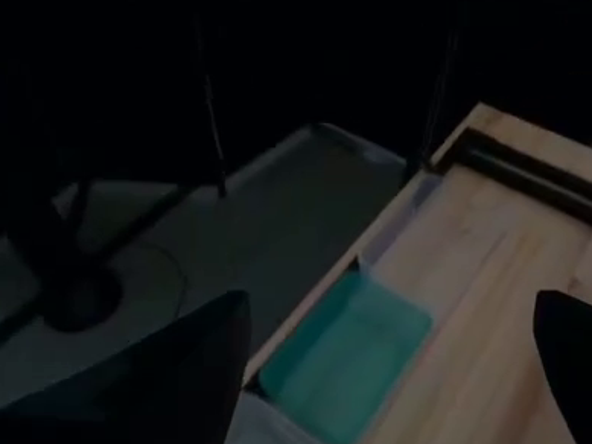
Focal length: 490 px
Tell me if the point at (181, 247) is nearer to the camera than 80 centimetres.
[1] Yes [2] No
2
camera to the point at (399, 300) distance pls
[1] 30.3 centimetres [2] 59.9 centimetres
2
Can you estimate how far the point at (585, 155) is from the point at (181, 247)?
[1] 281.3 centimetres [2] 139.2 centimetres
2
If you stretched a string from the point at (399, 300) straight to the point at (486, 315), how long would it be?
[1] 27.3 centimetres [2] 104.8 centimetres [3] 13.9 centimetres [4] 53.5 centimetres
3
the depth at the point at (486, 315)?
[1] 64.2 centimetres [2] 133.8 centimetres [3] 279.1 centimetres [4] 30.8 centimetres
1
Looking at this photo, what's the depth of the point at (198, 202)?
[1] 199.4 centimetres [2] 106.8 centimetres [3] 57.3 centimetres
1
